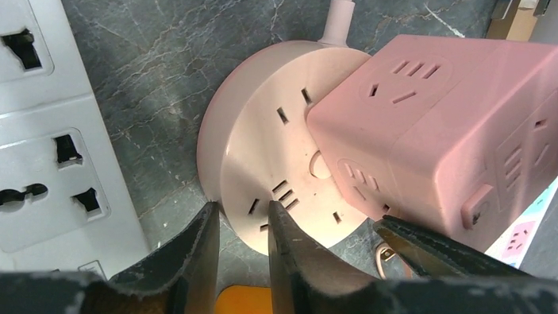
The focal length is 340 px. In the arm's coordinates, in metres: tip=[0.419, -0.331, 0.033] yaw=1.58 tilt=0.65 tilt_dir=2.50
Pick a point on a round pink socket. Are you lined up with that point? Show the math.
Round pink socket: pixel (262, 157)
Where the gripper would land if lowered vertically: (242, 208)
Gap right in the picture ≈ 0.006 m
Gap up in the picture ≈ 0.025 m
Picture right, in the arm's axes = (cos(yaw), sin(yaw)) = (cos(1.58), sin(1.58)) = (-0.009, 1.000)
Picture up, in the arm's axes = (-sin(yaw), cos(yaw)) = (-1.000, -0.009)
Move = gap right × picture right + gap up × picture up = 0.006 × (-0.009, 1.000) + 0.025 × (-1.000, -0.009) = (-0.025, 0.006) m
Goal = tip + move = (0.419, -0.331) + (-0.025, 0.006) = (0.394, -0.325) m
Length of the move = √((-0.025)² + 0.006²) = 0.026 m
Lined up (within 0.02 m)? 0.026 ≥ 0.02, so no
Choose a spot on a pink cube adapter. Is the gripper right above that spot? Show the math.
Pink cube adapter: pixel (444, 125)
Where the gripper would land if lowered vertically: (242, 208)
Gap right in the picture ≈ 0.038 m
Gap up in the picture ≈ 0.047 m
Picture right, in the arm's axes = (cos(yaw), sin(yaw)) = (cos(1.58), sin(1.58)) = (-0.009, 1.000)
Picture up, in the arm's axes = (-sin(yaw), cos(yaw)) = (-1.000, -0.009)
Move = gap right × picture right + gap up × picture up = 0.038 × (-0.009, 1.000) + 0.047 × (-1.000, -0.009) = (-0.047, 0.038) m
Goal = tip + move = (0.419, -0.331) + (-0.047, 0.038) = (0.372, -0.293) m
Length of the move = √((-0.047)² + 0.038²) = 0.060 m
Lined up (within 0.02 m)? 0.060 ≥ 0.02, so no
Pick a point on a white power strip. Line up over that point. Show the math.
White power strip: pixel (0, 117)
Where the gripper would land if lowered vertically: (242, 208)
Gap right in the picture ≈ -0.077 m
Gap up in the picture ≈ 0.051 m
Picture right, in the arm's axes = (cos(yaw), sin(yaw)) = (cos(1.58), sin(1.58)) = (-0.009, 1.000)
Picture up, in the arm's axes = (-sin(yaw), cos(yaw)) = (-1.000, -0.009)
Move = gap right × picture right + gap up × picture up = -0.077 × (-0.009, 1.000) + 0.051 × (-1.000, -0.009) = (-0.050, -0.077) m
Goal = tip + move = (0.419, -0.331) + (-0.050, -0.077) = (0.369, -0.408) m
Length of the move = √((-0.050)² + (-0.077)²) = 0.092 m
Already lined up (within 0.02 m)? 0.092 ≥ 0.02, so no
